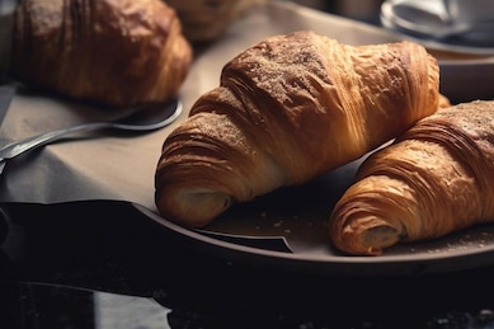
how wide would u say the croissant near (290, 118) is
(Unit: meters)
The span of the croissant near (290, 118) from edge to edge is 0.071 m.
how far away is the flaky croissant crust near (469, 175) from the camera in this shot
(Unit: meters)
The flaky croissant crust near (469, 175) is at a depth of 0.892 m.
From where this photo was taken, how far away is the white saucer near (485, 37), in meters?
The camera's distance to the white saucer near (485, 37) comes out to 1.120 m.
What's the span of the croissant near (290, 118) along its longest direction, in meters?
Taking its longest dimension, the croissant near (290, 118) measures about 0.151 m.
From the camera, how far is the croissant near (290, 118), in meters?
Looking through the camera, the croissant near (290, 118) is about 0.897 m away.
